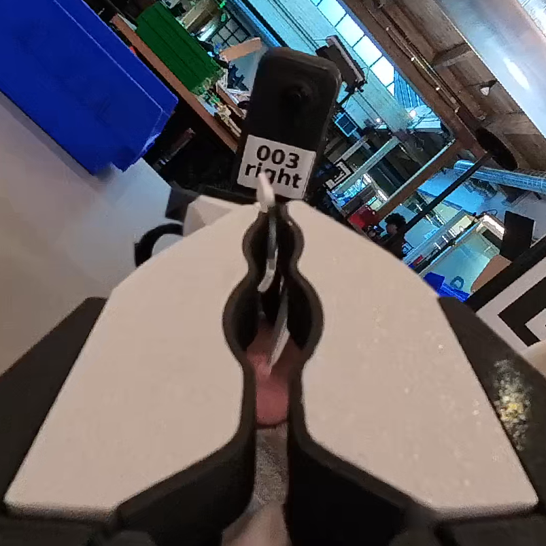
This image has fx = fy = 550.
Estimate how far from the lens the spot at pixel (348, 341) is. Reply in plain English.
3.4 inches.

Along the viewing direction, how far away is the spot at pixel (102, 434)? Reply in plain English.
It's about 2.9 inches away.

How far off is the spot at pixel (417, 382) from whoever took this picture? Reply in plain English.
Approximately 3.1 inches.

